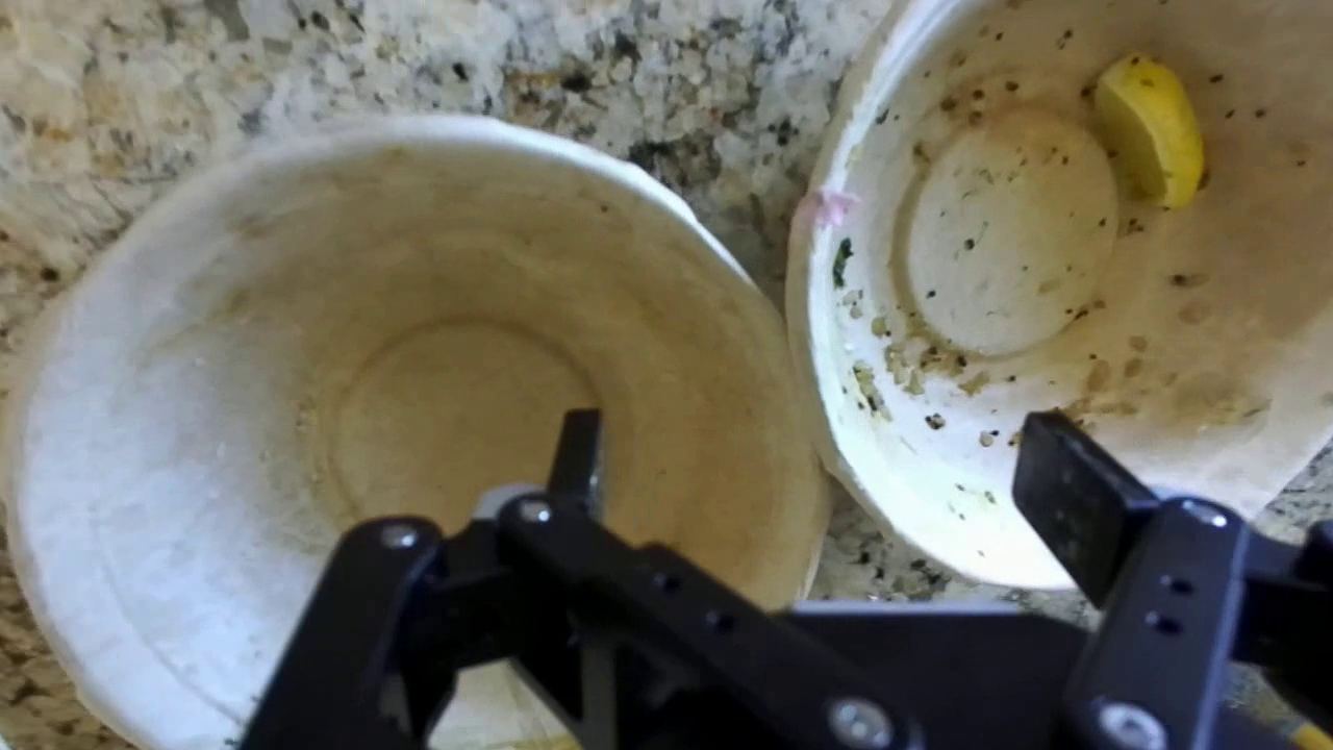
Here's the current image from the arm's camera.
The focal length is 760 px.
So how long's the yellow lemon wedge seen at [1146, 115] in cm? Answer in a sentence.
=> I'd put the yellow lemon wedge seen at [1146, 115] at 5cm.
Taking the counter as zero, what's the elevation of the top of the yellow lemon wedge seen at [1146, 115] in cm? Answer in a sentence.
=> It reaches 2cm.
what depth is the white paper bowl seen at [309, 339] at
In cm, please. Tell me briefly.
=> 22cm.
